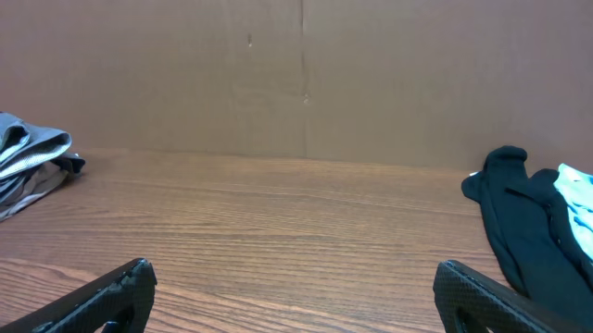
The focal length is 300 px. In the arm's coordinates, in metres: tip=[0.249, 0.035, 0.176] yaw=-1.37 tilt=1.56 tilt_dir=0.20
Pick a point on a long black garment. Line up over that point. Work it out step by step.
Long black garment: pixel (542, 276)
Spot straight below the gripper: below the picture
Offset right in the picture ≈ 0.254 m
Offset up in the picture ≈ 0.161 m
Picture right, in the arm's axes = (cos(yaw), sin(yaw)) = (cos(-1.37), sin(-1.37)) = (0.199, -0.980)
Picture up, in the arm's axes = (-sin(yaw), cos(yaw)) = (0.980, 0.199)
Move = offset right × picture right + offset up × picture up = 0.254 × (0.199, -0.980) + 0.161 × (0.980, 0.199) = (0.208, -0.217) m
New position = tip + move = (0.249, 0.035) + (0.208, -0.217) = (0.457, -0.182) m
Distance to move = √(0.208² + (-0.217)²) = 0.301 m
Lined up before the move (within 0.02 m)? 0.301 ≥ 0.02, so no
